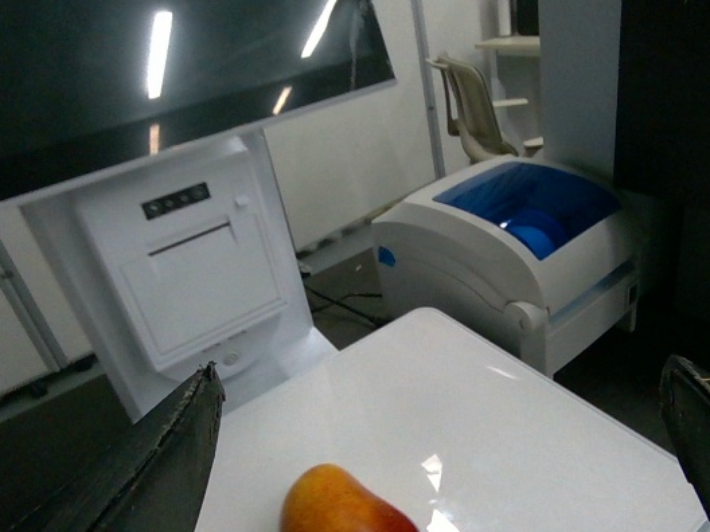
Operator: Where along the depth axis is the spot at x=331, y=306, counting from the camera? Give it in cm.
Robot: That's 69.2cm.
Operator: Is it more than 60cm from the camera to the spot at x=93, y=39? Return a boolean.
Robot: false
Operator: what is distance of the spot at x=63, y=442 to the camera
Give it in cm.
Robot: It's roughly 55.9cm from the lens.
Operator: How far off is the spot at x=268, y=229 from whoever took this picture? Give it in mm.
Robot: Maybe 436mm.
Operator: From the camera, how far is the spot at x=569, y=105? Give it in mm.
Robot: I'd say 516mm.
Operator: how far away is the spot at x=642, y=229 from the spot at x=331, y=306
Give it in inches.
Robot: They're about 14.5in apart.
